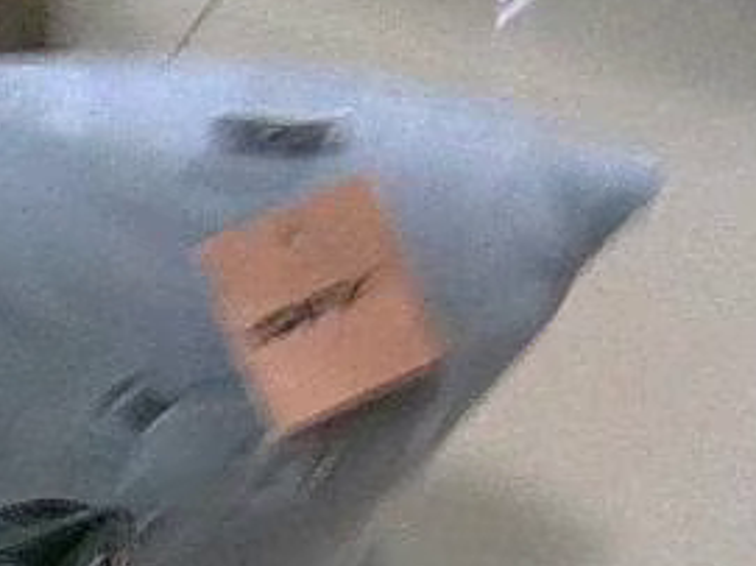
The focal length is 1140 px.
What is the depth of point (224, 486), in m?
0.32
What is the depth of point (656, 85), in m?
0.82
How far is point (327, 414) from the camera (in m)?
0.29
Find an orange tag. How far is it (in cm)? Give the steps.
Location: (322, 313)
Endpoints: (278, 210), (361, 403)
Size in pixels = sqrt((361 - 278)^2 + (403 - 210)^2) = 210 px
Physical size: about 5.0 cm
Depth = focal length * physical size / size in pixels = 1140 * 5.0 / 210 = 27.1 cm
